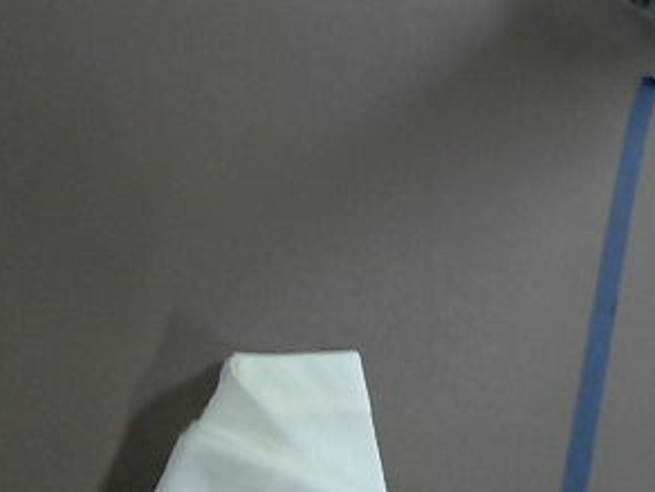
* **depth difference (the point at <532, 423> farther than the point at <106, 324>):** 2.5 inches.
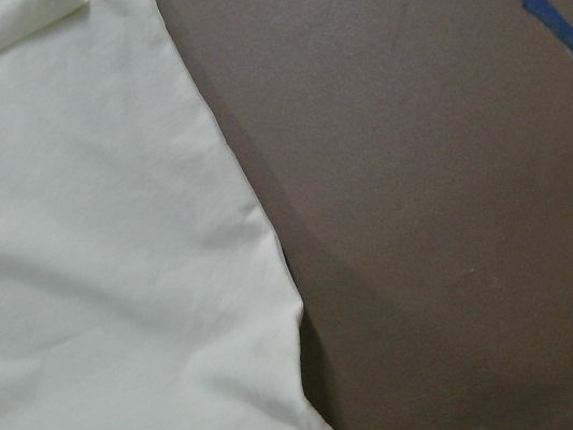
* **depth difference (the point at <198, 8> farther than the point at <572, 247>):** 2.9 inches.
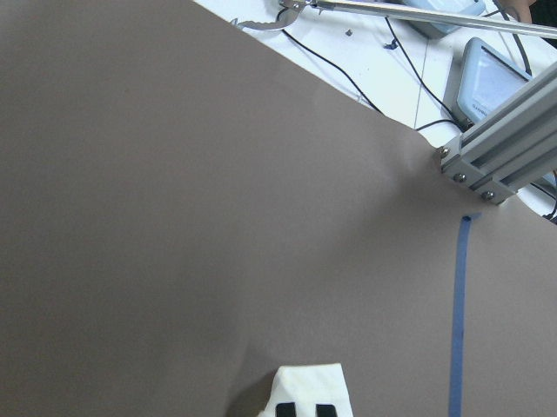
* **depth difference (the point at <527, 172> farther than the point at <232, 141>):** 1.8 inches.
